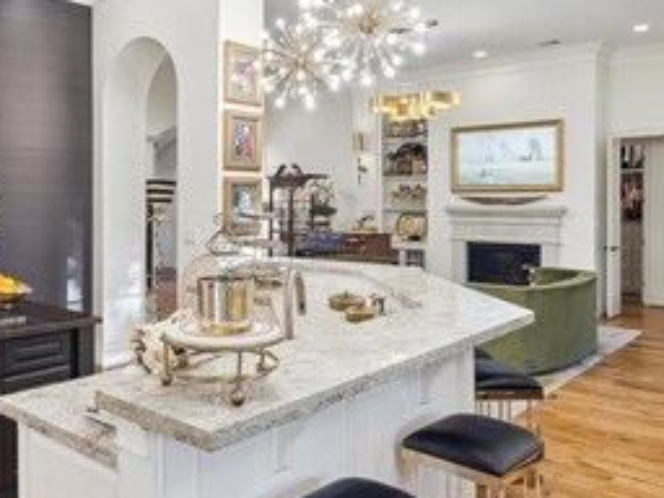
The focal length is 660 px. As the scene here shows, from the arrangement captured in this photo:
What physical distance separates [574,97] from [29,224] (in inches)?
261

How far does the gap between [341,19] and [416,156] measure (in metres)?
5.66

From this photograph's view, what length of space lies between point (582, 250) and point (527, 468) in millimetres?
6726

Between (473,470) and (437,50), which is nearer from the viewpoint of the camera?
(473,470)

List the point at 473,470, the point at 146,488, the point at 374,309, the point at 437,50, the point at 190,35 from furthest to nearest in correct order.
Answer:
the point at 437,50 > the point at 190,35 > the point at 374,309 > the point at 473,470 > the point at 146,488

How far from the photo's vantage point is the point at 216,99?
4.61 m

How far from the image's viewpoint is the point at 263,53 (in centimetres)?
488

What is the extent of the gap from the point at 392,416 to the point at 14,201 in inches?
163

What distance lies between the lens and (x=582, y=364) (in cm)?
622

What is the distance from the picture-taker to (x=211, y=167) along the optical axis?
476 cm

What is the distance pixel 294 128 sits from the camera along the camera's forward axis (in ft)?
34.4

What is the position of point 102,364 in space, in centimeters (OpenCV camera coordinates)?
(-200, 97, 551)

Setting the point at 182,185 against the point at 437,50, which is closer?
the point at 182,185

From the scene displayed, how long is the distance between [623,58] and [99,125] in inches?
258

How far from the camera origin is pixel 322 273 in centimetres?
361

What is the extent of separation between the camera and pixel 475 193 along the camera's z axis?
30.5 feet

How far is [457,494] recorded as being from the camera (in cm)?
266

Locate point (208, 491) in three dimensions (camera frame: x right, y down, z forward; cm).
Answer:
(-31, 58, 162)

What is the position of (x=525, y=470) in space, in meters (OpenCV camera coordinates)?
(0.59, 0.69, 2.25)

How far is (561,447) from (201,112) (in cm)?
322

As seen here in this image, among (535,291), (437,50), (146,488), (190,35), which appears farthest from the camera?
(437,50)

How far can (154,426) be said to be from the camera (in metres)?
1.43

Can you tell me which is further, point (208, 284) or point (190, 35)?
point (190, 35)
